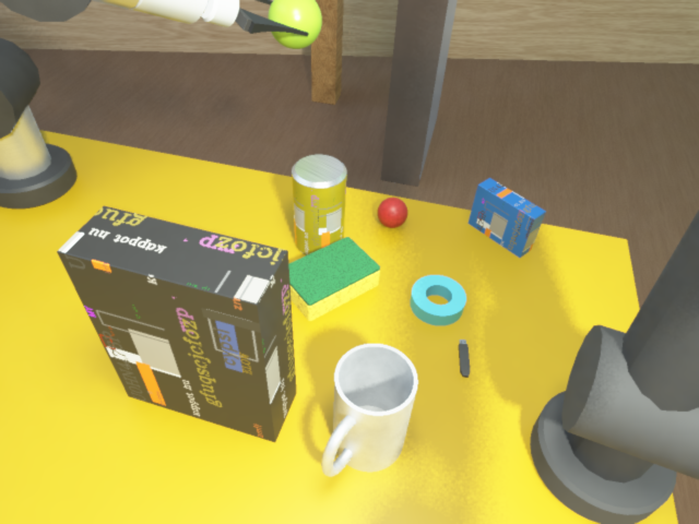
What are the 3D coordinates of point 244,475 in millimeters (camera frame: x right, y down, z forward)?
(-98, 198, 489)

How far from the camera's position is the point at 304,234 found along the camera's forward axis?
0.667m

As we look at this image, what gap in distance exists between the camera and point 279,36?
0.644 metres

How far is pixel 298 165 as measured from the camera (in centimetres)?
63.1

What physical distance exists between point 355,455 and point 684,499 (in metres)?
1.183

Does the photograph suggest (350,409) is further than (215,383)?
No

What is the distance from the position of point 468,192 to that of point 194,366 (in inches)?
69.84

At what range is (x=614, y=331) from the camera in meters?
0.429

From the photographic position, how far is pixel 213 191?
30.91 inches

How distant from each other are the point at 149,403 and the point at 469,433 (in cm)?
32.5

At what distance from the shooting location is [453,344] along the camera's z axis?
604 mm

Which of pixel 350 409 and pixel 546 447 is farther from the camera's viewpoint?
pixel 546 447

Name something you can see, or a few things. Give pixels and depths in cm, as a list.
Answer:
- box [189,318]: 40.2 cm
- mug [370,390]: 51.9 cm
- ball [296,19]: 62.5 cm
- sponge [331,277]: 62.4 cm

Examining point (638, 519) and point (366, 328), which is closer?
point (638, 519)

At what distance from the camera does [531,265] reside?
0.699 m

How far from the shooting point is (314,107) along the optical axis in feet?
8.225

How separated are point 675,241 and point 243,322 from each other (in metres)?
1.995

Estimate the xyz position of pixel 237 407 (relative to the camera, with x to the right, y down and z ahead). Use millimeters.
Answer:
(-103, 134, 483)
